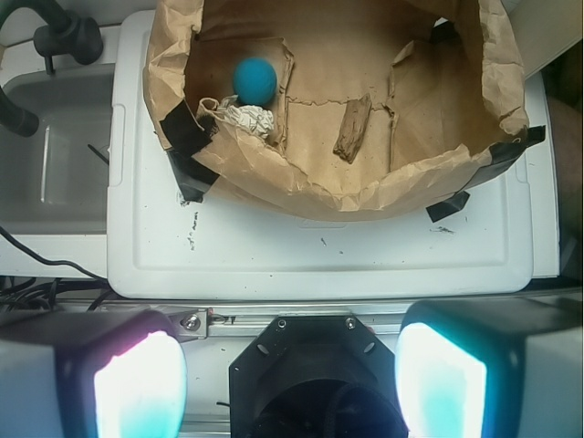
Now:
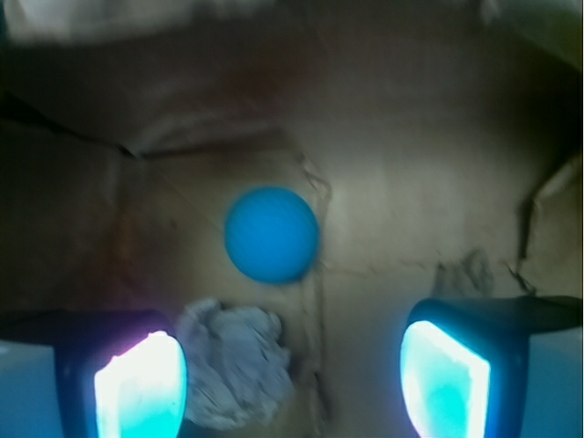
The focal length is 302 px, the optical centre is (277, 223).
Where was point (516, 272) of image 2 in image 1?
[385, 104]
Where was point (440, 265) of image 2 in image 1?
[348, 102]
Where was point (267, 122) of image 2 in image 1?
[266, 28]
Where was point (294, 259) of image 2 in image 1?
[276, 77]
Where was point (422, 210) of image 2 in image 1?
[340, 76]
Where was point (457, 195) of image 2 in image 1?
[357, 70]
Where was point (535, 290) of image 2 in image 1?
[396, 117]
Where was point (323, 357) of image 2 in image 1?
[287, 144]
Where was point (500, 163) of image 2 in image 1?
[378, 57]
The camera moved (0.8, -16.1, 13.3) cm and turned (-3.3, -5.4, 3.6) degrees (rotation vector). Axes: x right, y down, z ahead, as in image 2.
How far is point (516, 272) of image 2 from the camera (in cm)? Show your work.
In image 1: (385, 104)
Lens distortion: too large to triangulate
Depth ≈ 13.9 cm
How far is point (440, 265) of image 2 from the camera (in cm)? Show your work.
In image 1: (348, 102)
Lens distortion: small
Corrected for the turn = (348, 102) rotated by (3.3, 5.4, -3.6) degrees = (372, 72)
Disparity in y = 72 − 265 = -193 px
Pixels from centre = 72 − 223 = -151 px
Depth = (focal length × move down − pixels from centre × move ahead) ÷ disparity = (302 × (-16.1) − (-151) × 13.3) ÷ (-193) = (-4862.2 − (-2008.3)) ÷ (-193) = -2853.9 ÷ (-193) = 14.8 cm
